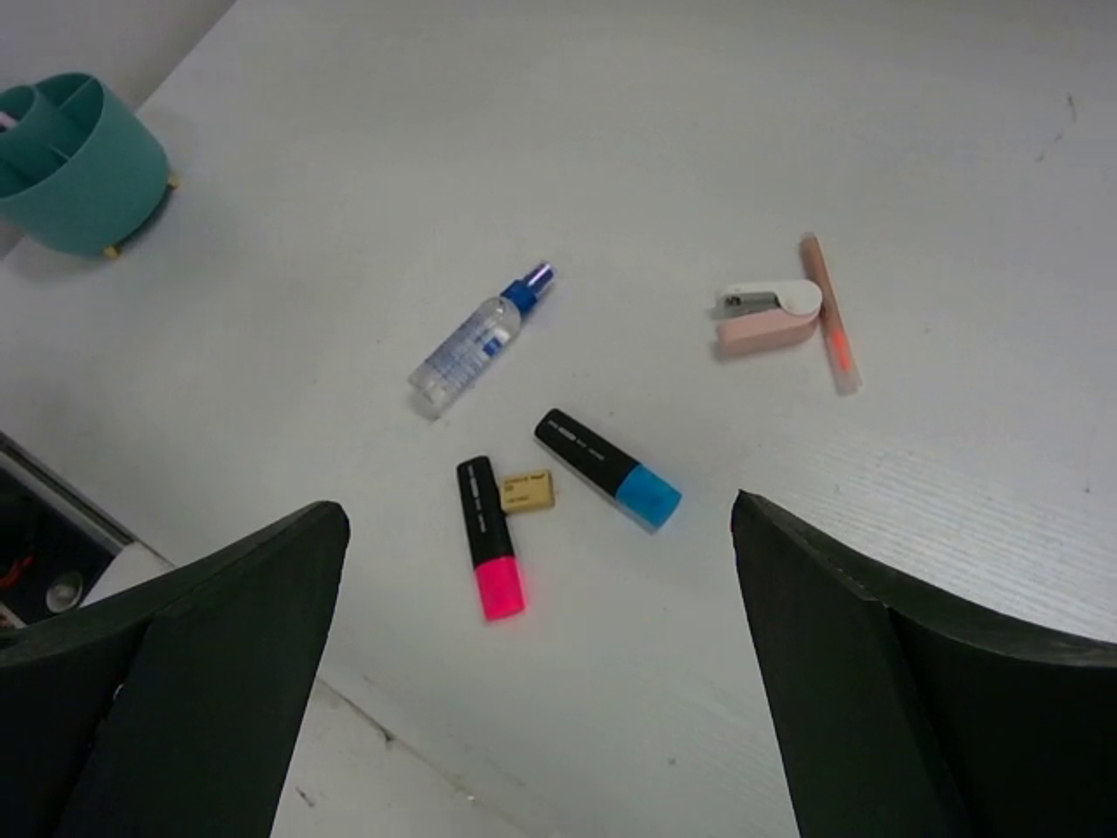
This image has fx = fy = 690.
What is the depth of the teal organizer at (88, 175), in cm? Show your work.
Real size ~ 15.5 cm
Edges: (89, 75), (89, 255)
Size in the image = 255 - 75 = 180 px
Distance = focal length * real size / size in the image = 690 * 15.5 / 180 = 59.4 cm
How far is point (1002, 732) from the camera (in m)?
0.058
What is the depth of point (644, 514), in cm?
40.8
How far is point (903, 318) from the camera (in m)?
0.434
